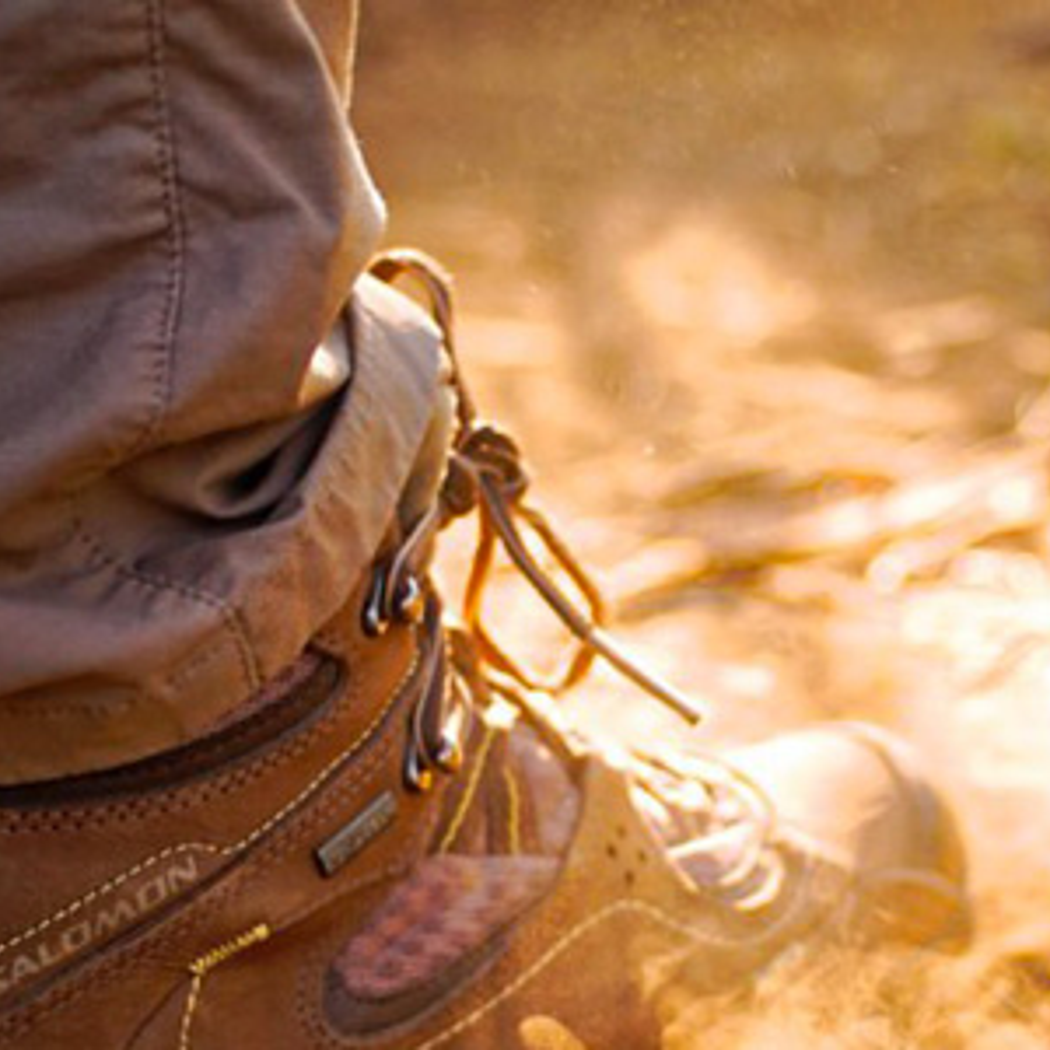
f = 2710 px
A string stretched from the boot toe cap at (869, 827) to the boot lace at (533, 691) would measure ninety-nine millimetres.
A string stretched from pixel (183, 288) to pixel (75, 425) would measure thirty millimetres.
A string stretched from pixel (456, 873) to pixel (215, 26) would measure one hundred eighty-six millimetres.
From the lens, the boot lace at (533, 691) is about six hundred six millimetres away.
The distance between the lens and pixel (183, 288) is four hundred fifty-seven millimetres.
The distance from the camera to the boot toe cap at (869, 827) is six hundred fifty-three millimetres.
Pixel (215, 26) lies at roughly four hundred fifty-one millimetres from the camera.
